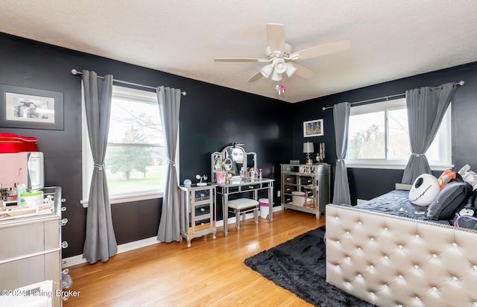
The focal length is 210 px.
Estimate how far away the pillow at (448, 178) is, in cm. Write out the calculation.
Edge pixels: (439, 185), (456, 172)
True span: about 25.0 cm
Span in the image = sqrt((456 - 439)^2 + (185 - 172)^2) = 21 px
Distance from the camera = focal length * true span / span in the image = 210 * 25.0 / 21 = 250.0 cm
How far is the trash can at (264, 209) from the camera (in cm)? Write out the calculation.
Edge pixels: (263, 198), (265, 218)
True span: about 40.7 cm
Span in the image = sqrt((265 - 263)^2 + (218 - 198)^2) = 20 px
Distance from the camera = focal length * true span / span in the image = 210 * 40.7 / 20 = 427.4 cm
